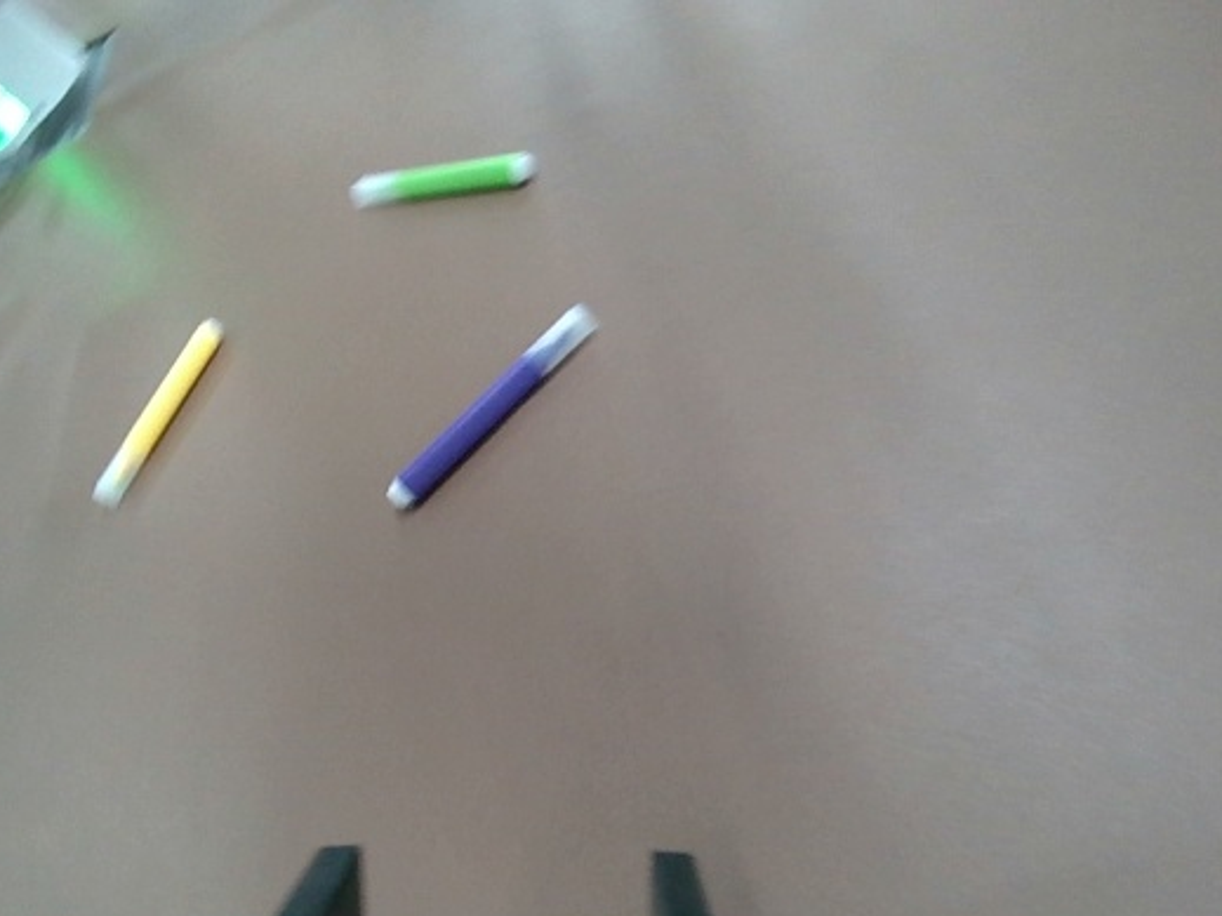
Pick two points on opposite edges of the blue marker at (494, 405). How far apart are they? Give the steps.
True span ≈ 13.6 cm
Edge pixels: (393, 503), (590, 314)
Span in the image = √((590 - 393)² + (503 - 314)²) = 273 px
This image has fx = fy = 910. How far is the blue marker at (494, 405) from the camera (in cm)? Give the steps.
Distance from the camera = focal length · true span / span in the image = 910 · 13.6 / 273 = 45.3 cm
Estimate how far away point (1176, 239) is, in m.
0.344
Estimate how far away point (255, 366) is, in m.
0.560
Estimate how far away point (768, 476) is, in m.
0.372
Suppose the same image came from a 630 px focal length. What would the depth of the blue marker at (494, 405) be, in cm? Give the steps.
Distance from the camera = focal length · true span / span in the image = 630 · 13.6 / 273 = 31.4 cm
